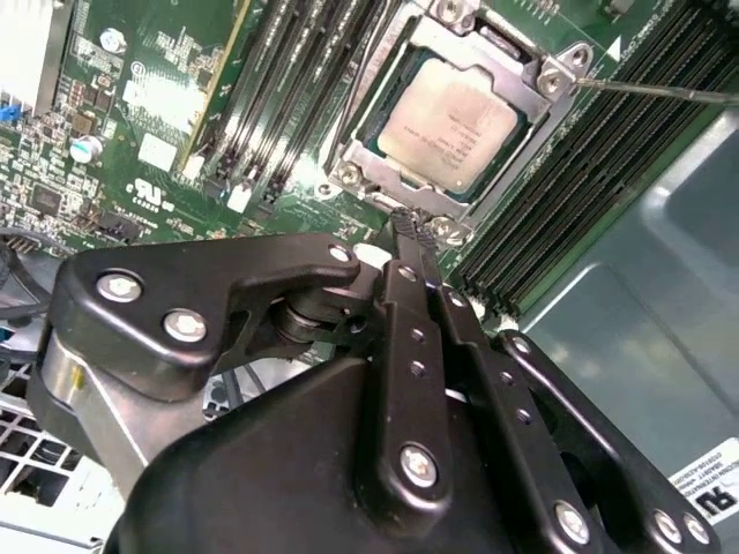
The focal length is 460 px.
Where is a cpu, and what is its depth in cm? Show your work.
Position in the image: (450, 121)
Edges: (415, 173), (484, 75)
Size in the image = √((484 - 415)² + (173 - 75)²) = 120 px
Physical size ≈ 4.3 cm
Depth = focal length × physical size / size in the image = 460 × 4.3 / 120 = 16.5 cm
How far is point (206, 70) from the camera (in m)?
0.169
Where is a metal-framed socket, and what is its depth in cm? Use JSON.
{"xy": [543, 81], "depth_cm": 16.6}
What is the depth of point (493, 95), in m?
0.168
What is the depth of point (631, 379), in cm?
16.6
